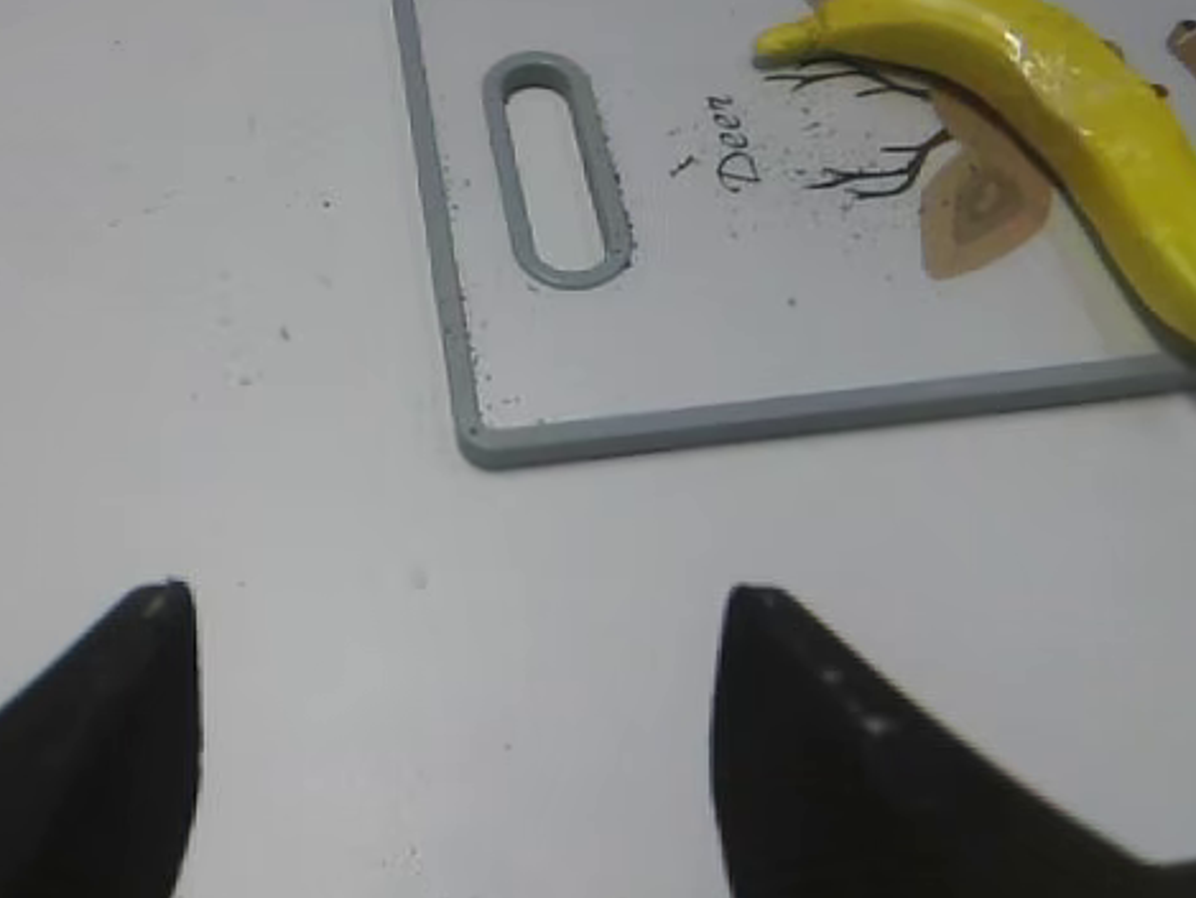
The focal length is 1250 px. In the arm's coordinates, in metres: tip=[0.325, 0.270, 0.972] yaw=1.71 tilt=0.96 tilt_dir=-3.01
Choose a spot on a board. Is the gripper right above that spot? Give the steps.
Board: pixel (478, 284)
Going straight down, the gripper lands: below the image
Gap right in the image ≈ 0.013 m
Gap up in the image ≈ 0.206 m
Image right, in the arm's axes = (cos(yaw), sin(yaw)) = (cos(1.71), sin(1.71)) = (-0.139, 0.990)
Image up, in the arm's axes = (-sin(yaw), cos(yaw)) = (-0.990, -0.139)
Move = gap right × image right + gap up × image up = 0.013 × (-0.139, 0.990) + 0.206 × (-0.990, -0.139) = (-0.206, -0.016) m
New position = tip + move = (0.325, 0.270) + (-0.206, -0.016) = (0.119, 0.254) m
Distance to move = √((-0.206)² + (-0.016)²) = 0.207 m
Lined up (within 0.02 m)? 0.207 ≥ 0.02, so no
